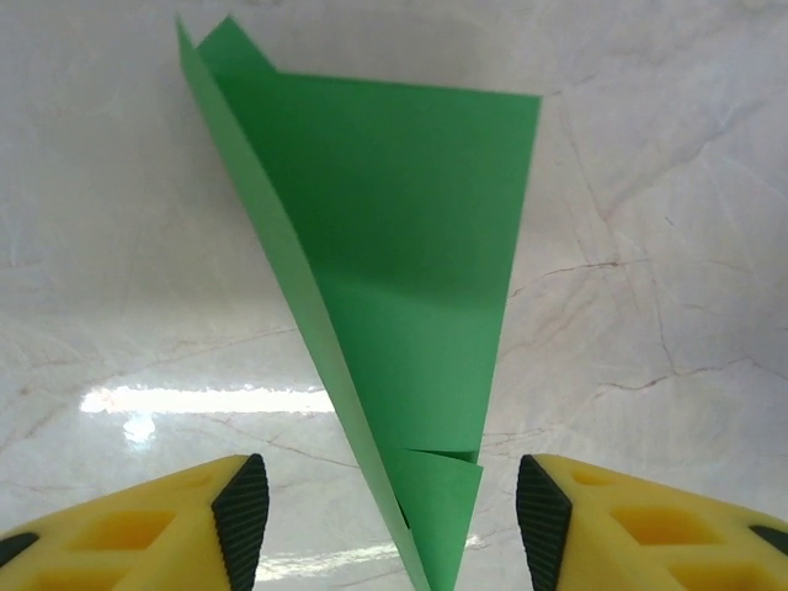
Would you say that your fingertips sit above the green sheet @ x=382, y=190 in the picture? No.
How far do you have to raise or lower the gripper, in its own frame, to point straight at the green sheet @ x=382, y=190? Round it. Up by 4 centimetres.
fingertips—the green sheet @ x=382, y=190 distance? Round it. Approx. 7 centimetres.
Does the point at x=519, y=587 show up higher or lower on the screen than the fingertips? Lower.
